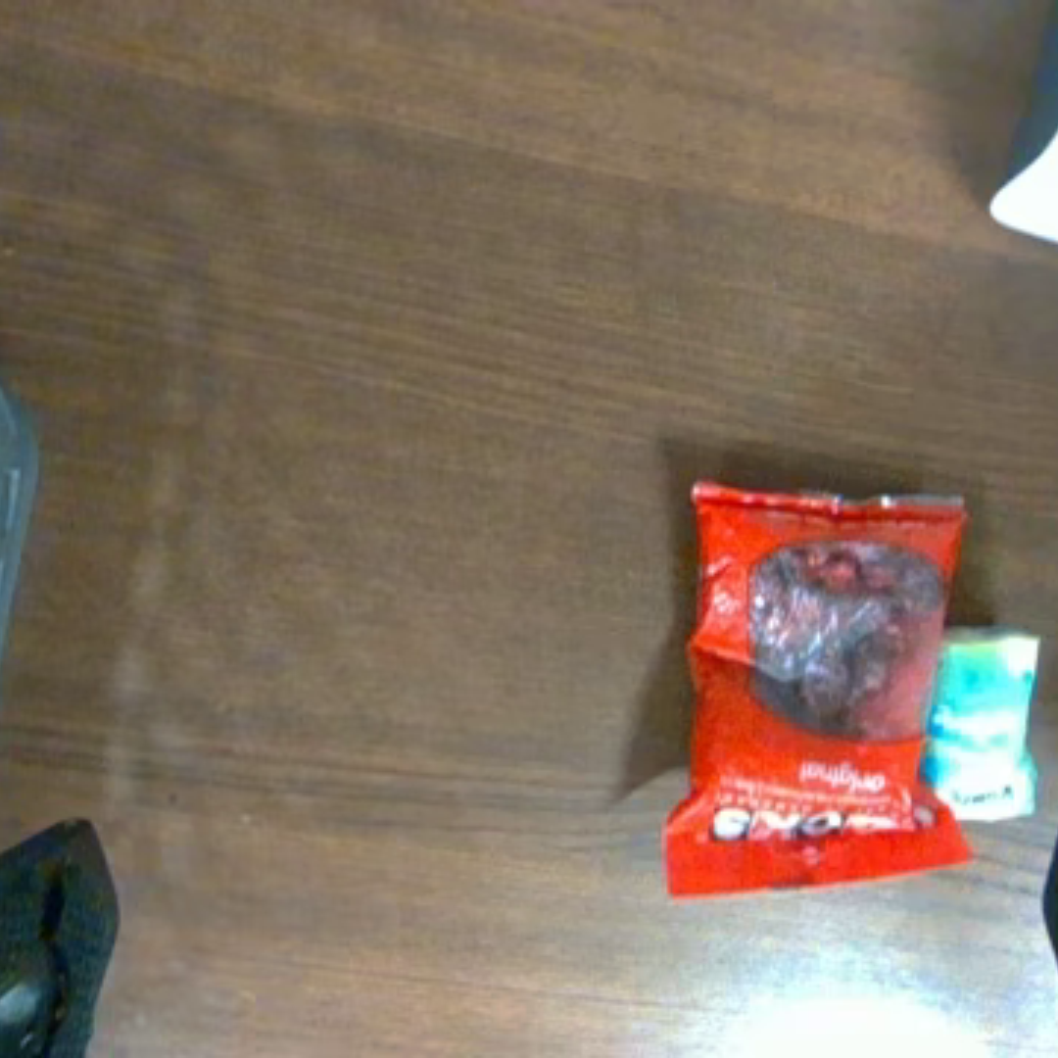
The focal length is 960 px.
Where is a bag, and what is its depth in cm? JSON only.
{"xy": [809, 809], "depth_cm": 36.4}
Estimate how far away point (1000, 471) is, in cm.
40.7
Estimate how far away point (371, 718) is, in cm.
38.5
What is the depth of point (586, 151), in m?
0.385
